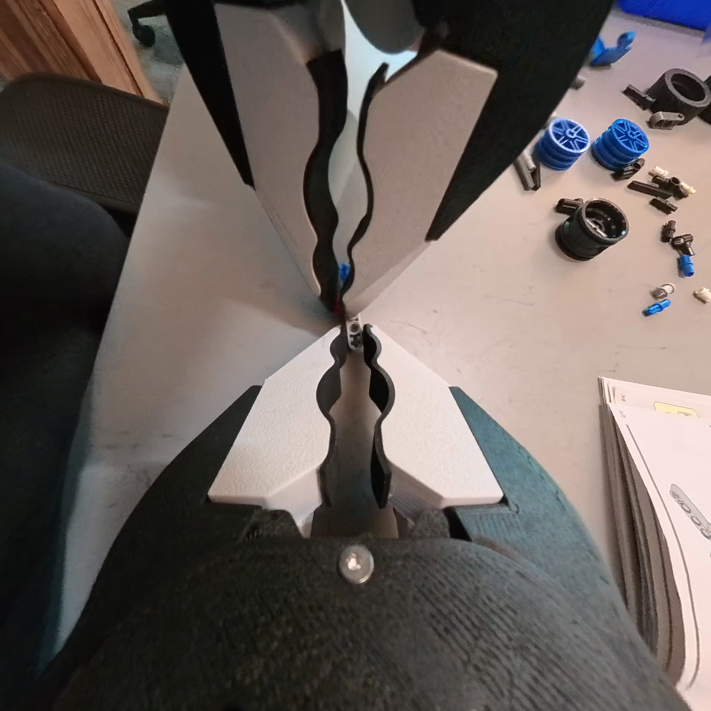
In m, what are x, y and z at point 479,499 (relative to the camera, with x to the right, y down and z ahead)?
(0.026, 0.031, 0.064)

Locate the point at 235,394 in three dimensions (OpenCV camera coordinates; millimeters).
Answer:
(-56, 18, 140)

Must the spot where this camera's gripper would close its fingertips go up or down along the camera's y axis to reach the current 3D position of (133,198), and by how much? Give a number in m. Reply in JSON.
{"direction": "up", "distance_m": 0.089}

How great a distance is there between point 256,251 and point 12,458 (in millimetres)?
126

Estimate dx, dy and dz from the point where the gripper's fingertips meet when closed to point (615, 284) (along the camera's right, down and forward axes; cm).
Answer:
(16.5, -3.0, 3.7)

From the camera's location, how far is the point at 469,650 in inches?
1.61

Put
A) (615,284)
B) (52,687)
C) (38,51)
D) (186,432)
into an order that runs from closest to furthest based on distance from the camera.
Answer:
(52,687)
(186,432)
(615,284)
(38,51)

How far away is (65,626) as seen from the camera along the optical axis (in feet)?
0.358

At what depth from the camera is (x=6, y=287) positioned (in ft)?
0.344

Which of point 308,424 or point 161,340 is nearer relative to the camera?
point 308,424

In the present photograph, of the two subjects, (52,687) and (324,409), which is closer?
(52,687)

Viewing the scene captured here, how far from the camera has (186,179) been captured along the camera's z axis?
0.168 metres

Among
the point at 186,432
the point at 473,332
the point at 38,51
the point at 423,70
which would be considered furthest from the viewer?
the point at 38,51

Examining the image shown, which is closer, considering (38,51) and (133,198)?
(133,198)

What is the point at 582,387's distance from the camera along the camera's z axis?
6.56 inches

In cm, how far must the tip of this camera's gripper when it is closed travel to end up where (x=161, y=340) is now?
9.3

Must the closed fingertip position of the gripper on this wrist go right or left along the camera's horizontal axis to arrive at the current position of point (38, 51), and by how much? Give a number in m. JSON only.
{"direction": "left", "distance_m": 0.514}

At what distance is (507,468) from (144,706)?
0.072 meters

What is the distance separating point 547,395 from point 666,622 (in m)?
0.101

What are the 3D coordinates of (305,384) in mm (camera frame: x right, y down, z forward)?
(-16, 9, 95)

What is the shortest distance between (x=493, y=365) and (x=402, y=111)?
0.130 meters

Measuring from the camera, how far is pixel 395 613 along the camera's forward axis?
44 millimetres

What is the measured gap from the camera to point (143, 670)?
0.039 meters

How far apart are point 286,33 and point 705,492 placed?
9.39 inches

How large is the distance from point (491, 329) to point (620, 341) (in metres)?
0.082

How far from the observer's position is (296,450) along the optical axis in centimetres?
7.3

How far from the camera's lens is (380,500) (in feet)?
0.405
